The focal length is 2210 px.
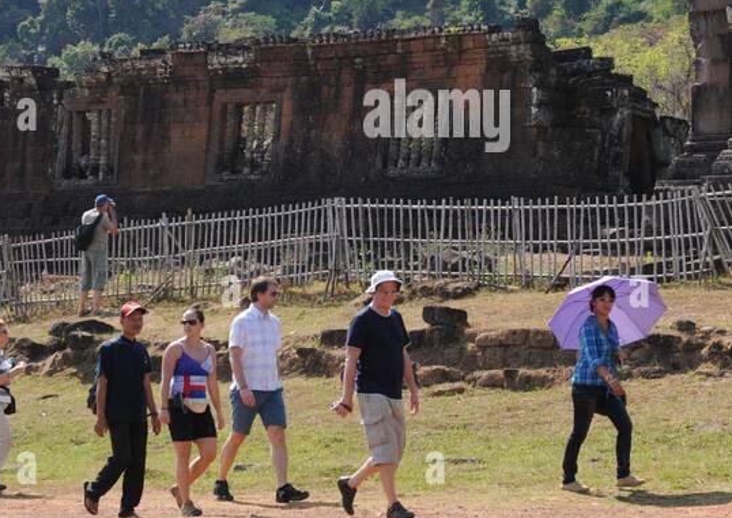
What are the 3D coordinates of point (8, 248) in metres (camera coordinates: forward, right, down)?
(30.77, -4.93, -0.15)

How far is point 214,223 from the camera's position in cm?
2990

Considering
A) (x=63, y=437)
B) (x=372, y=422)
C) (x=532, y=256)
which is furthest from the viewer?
(x=532, y=256)

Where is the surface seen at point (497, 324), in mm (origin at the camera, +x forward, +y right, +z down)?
(24039, 1426, 709)

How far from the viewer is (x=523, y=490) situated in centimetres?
1651

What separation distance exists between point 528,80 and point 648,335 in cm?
1253

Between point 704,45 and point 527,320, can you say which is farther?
point 704,45

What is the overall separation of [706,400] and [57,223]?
20.6 m

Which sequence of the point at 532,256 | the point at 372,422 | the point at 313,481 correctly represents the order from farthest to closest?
the point at 532,256, the point at 313,481, the point at 372,422

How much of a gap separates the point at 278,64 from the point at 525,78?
4862 millimetres

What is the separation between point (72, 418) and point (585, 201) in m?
10.4

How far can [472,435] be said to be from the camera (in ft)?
64.8

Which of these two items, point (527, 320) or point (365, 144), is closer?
point (527, 320)

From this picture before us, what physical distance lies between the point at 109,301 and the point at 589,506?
15.3m

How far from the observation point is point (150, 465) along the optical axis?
63.2 feet

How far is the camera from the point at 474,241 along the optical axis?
27.6 metres

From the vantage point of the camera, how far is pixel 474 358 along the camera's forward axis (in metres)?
22.5

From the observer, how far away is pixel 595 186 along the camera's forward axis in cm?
3342

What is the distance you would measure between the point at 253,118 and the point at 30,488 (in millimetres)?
18899

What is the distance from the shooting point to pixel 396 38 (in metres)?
34.9

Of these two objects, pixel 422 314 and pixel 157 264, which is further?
pixel 157 264

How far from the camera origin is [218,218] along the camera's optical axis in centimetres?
2956

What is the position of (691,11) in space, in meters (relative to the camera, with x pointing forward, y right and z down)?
(34.58, 5.13, -3.89)
